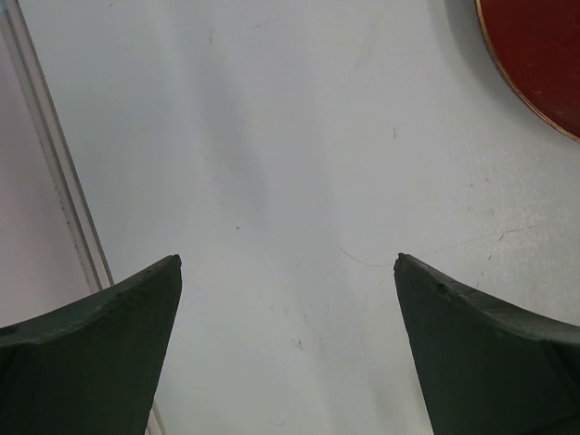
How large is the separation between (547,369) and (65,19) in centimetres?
40.9

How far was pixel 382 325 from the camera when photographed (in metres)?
0.333

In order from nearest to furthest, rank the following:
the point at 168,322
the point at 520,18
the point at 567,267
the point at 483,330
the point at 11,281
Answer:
the point at 483,330, the point at 168,322, the point at 520,18, the point at 567,267, the point at 11,281

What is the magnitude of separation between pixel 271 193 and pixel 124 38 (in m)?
0.187

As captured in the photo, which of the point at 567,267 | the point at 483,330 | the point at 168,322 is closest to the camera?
the point at 483,330

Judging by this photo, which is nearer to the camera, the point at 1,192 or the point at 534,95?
the point at 534,95

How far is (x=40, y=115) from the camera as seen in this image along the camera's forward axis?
0.379 m

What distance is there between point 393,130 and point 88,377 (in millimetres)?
276

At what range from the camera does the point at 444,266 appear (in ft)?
1.033

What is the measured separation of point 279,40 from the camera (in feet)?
0.979

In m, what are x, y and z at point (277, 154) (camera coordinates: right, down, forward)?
(-0.011, -0.055, 0.317)

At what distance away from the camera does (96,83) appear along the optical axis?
1.079 ft

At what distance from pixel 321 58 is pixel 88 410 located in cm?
28.6

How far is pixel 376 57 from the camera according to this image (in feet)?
0.953

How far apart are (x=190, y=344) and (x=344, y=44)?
31.5cm

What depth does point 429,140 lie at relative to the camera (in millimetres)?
297

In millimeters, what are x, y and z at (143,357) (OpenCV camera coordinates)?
(-45, 43, 111)

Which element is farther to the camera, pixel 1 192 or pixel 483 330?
pixel 1 192

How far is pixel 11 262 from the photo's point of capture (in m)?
0.341

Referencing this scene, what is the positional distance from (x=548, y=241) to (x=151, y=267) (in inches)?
12.39

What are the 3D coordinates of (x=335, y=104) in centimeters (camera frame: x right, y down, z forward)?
(3.8, -9.4, 30.2)

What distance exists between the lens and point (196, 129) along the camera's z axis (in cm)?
32.4

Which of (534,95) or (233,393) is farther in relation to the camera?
(233,393)
